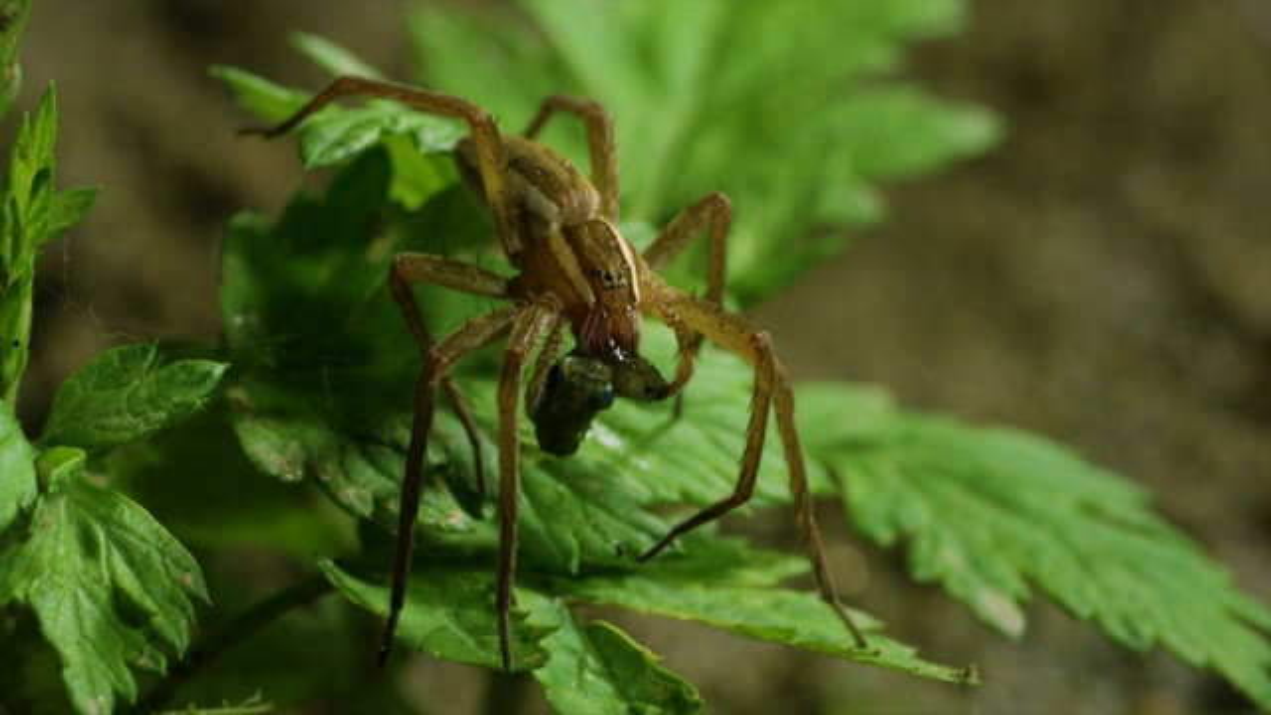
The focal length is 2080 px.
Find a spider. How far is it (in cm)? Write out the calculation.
Location: (578, 302)
Edges: (418, 88), (858, 642)
Span in the image = sqrt((858 - 418)^2 + (642 - 88)^2) = 707 px
Physical span ≈ 3.1 cm
Depth = focal length * physical span / span in the image = 2080 * 3.1 / 707 = 9.1 cm
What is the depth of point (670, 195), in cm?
11.9
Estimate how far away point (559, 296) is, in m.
0.091
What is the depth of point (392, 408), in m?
0.084
